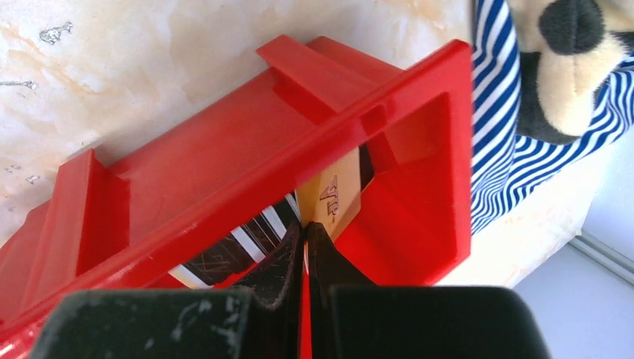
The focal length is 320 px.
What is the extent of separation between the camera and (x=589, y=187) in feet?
1.467

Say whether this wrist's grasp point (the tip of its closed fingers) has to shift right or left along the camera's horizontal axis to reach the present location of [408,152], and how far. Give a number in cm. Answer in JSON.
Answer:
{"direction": "right", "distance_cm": 4.2}

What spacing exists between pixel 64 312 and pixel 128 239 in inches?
2.60

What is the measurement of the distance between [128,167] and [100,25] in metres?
0.051

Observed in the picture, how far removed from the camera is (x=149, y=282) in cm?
7.7

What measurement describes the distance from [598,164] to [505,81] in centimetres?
35.0

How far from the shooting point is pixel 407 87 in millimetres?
84

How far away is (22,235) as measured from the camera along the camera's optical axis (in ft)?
0.379

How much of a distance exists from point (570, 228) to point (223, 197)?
0.623m

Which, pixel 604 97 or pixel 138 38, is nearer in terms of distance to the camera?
pixel 138 38

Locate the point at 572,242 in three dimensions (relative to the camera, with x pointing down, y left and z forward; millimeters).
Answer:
(110, -461, 578)

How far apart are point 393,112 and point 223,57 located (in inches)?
3.27

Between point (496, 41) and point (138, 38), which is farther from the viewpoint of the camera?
point (496, 41)

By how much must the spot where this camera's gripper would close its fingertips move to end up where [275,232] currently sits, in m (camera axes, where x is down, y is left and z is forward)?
(0.006, 0.018, 0.018)

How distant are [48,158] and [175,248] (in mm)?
91

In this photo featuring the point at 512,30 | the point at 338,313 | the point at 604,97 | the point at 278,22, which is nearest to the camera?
the point at 338,313

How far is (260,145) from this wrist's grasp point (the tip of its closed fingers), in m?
0.059

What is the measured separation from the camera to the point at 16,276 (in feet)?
0.313

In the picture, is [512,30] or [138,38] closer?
[138,38]

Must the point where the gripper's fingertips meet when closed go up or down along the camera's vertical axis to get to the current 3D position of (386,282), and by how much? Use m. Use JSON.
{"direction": "down", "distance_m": 0.030}

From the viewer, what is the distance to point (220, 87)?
14.0 cm

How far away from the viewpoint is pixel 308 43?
0.478 ft

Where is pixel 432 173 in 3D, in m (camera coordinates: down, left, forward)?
(-0.003, -0.045, 0.127)

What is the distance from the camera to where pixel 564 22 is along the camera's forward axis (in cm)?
14.3

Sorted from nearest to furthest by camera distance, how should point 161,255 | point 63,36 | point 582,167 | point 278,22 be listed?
point 161,255 < point 63,36 < point 278,22 < point 582,167

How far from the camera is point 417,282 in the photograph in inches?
6.18

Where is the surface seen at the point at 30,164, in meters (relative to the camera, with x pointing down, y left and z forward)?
(-0.006, 0.110, 0.123)
